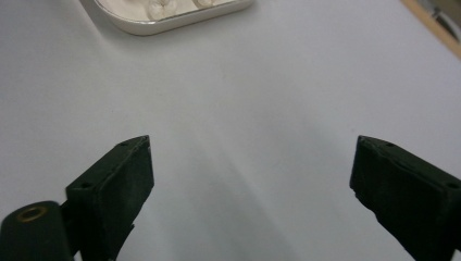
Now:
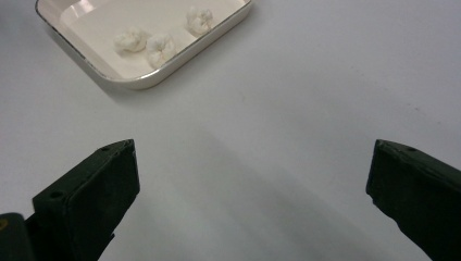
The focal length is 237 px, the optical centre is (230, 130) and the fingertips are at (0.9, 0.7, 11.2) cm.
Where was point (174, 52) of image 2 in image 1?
[174, 12]
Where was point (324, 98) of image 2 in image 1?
[289, 98]
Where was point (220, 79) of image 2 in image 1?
[207, 53]
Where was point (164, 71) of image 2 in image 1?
[161, 25]
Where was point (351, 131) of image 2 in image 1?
[301, 130]
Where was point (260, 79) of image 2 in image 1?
[242, 65]
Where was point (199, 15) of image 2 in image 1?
out of view
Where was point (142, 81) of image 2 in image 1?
[137, 26]
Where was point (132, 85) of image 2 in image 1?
[125, 25]
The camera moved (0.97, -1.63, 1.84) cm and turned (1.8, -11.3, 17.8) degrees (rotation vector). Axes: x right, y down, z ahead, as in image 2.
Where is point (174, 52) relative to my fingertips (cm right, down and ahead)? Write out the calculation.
Same point in image 1: (174, 12)
Lens distortion: small
With the camera's turn undone = (174, 12) rotated by (-1.8, 11.3, -17.8) degrees = (191, 40)
Disparity in x = 191 - 174 = 17 px
Pixels from centre = 191 - 230 = -39 px
Depth = (focal length × move right - pixels from centre × move ahead) / disparity = (237 × 0.97 - (-39) × 1.84) / 17 = (229.89 - (-71.76)) / 17 = 301.65 / 17 = 17.7 cm
Right of the camera = (x - centre x) × depth / focal length = (174 - 230) × 17.7 / 237 = -4.2 cm
Down from the camera = (y - centre y) × depth / focal length = (52 - 130) × 17.7 / 237 = -5.8 cm
From the fingertips = (right, down, depth) - fingertips = (-4.2, -5.8, 17.7) - (0.9, 0.7, 11.2) = (-5.1, -6.5, 6.5) cm
Would the fingertips close on that exact spot? no
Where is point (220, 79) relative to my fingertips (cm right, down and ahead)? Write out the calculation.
Same point in image 1: (207, 53)
Lens distortion: small, but the parallax is too slight for a reliable depth
Estimated depth ≈ 17.5 cm
Right of the camera = (x - centre x) × depth / focal length = (220 - 230) × 17.5 / 237 = -0.7 cm
Down from the camera = (y - centre y) × depth / focal length = (79 - 130) × 17.5 / 237 = -3.8 cm
From the fingertips = (right, down, depth) - fingertips = (-0.7, -3.8, 17.5) - (0.9, 0.7, 11.2) = (-1.6, -4.5, 6.3) cm
Would the fingertips close on that exact spot? no
